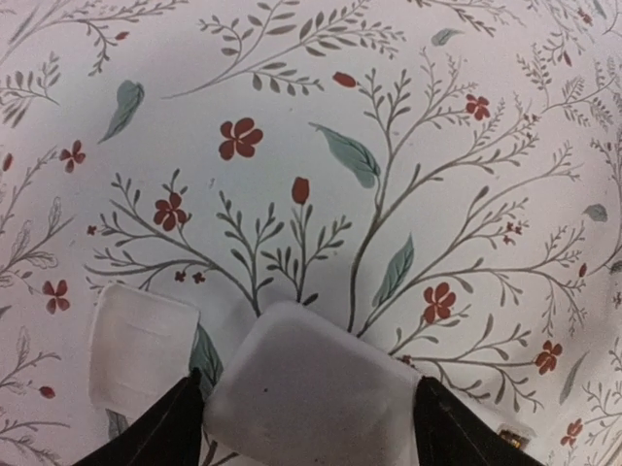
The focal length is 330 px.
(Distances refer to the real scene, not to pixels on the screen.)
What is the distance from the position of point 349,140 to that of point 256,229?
0.155ft

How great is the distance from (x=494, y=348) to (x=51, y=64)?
233 millimetres

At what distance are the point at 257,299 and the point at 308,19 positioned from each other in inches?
4.56

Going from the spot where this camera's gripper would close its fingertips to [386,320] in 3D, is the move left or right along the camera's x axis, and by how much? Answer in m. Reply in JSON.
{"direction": "right", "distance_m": 0.028}

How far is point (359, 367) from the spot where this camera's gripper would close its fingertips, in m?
0.020

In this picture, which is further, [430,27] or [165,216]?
[430,27]

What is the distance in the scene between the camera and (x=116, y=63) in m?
0.111

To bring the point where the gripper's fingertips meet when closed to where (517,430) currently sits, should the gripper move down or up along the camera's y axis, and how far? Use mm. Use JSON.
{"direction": "down", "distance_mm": 45}

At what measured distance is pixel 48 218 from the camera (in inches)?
4.02

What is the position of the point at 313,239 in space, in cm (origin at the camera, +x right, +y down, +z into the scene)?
(0.2, 0.4, 11.4)

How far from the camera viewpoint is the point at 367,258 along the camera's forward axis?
115mm

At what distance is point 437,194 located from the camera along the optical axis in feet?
0.399

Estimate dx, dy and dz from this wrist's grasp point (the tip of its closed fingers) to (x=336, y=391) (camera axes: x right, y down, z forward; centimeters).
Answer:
(0.9, 0.3, 0.7)

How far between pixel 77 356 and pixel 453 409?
0.128 meters

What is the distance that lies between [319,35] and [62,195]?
0.401 ft

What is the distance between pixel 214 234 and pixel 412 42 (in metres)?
0.118

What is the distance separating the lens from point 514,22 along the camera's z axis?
0.141 m

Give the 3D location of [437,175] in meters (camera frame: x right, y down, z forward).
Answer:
(0.051, -0.021, 0.122)

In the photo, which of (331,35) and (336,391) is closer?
(336,391)

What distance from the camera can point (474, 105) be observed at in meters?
0.129

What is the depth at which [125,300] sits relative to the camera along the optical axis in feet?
0.333

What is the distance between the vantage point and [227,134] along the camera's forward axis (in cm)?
11.4

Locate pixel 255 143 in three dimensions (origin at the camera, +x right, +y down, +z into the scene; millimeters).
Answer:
(-19, -30, 115)

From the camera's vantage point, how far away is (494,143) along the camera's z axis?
0.420ft
